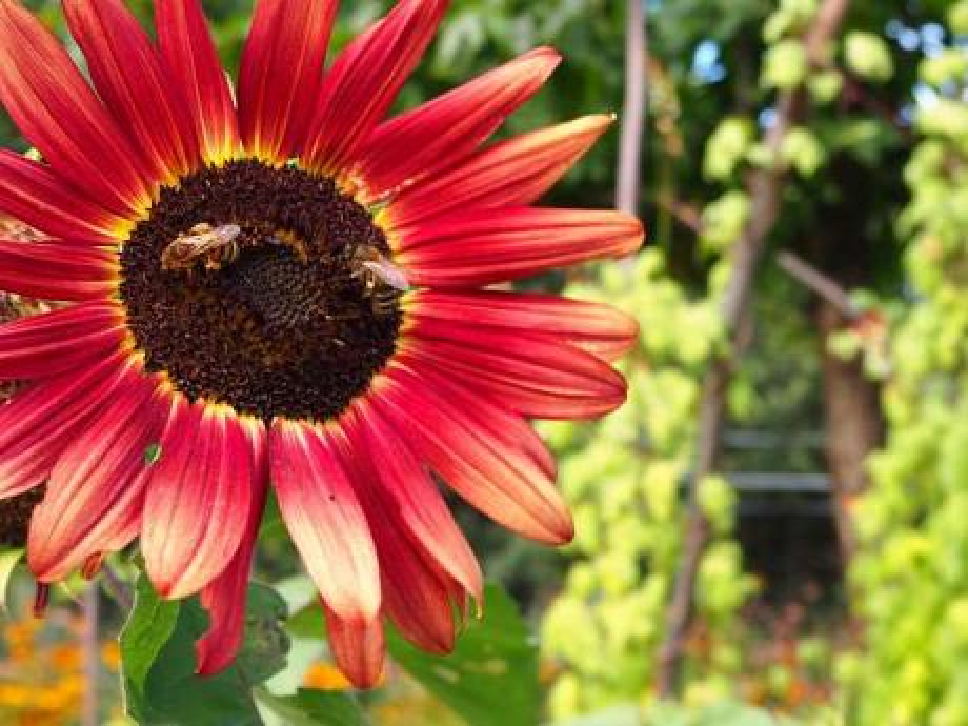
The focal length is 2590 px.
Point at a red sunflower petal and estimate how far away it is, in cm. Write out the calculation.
Location: (234, 575)
Edge pixels: (211, 674), (264, 428)
Apparent size = √((264 - 211)² + (674 - 428)²) = 252 px
Real size ≈ 3.9 cm
Depth = focal length · real size / apparent size = 2590 · 3.9 / 252 = 40.1 cm
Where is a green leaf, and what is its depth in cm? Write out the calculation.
Location: (144, 636)
Edge pixels: (129, 703), (150, 583)
Apparent size = √((150 - 129)² + (703 - 583)²) = 122 px
Real size ≈ 1.9 cm
Depth = focal length · real size / apparent size = 2590 · 1.9 / 122 = 40.3 cm
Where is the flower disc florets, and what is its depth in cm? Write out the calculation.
Location: (259, 293)
Edge pixels: (146, 219), (381, 367)
Apparent size = √((381 - 146)² + (367 - 219)²) = 278 px
Real size ≈ 4.8 cm
Depth = focal length · real size / apparent size = 2590 · 4.8 / 278 = 44.7 cm
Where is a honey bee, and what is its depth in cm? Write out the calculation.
Location: (203, 249)
Edge pixels: (163, 259), (240, 232)
Apparent size = √((240 - 163)² + (259 - 232)²) = 82 px
Real size ≈ 1.4 cm
Depth = focal length · real size / apparent size = 2590 · 1.4 / 82 = 44.2 cm
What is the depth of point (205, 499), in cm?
40.7
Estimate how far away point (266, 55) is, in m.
0.431
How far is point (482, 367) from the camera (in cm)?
43.7
